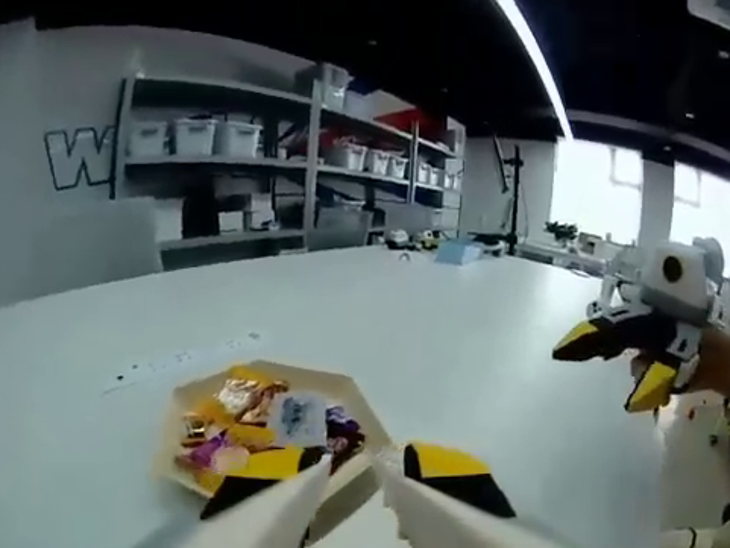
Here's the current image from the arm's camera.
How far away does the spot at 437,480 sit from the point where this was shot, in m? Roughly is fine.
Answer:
0.07
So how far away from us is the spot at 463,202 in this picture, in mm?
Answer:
5043
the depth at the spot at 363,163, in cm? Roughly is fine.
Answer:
303
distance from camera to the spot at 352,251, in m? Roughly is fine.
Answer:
1.38
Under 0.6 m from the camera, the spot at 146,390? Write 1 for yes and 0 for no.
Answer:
1
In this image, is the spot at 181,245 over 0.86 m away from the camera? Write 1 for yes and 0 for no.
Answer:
1
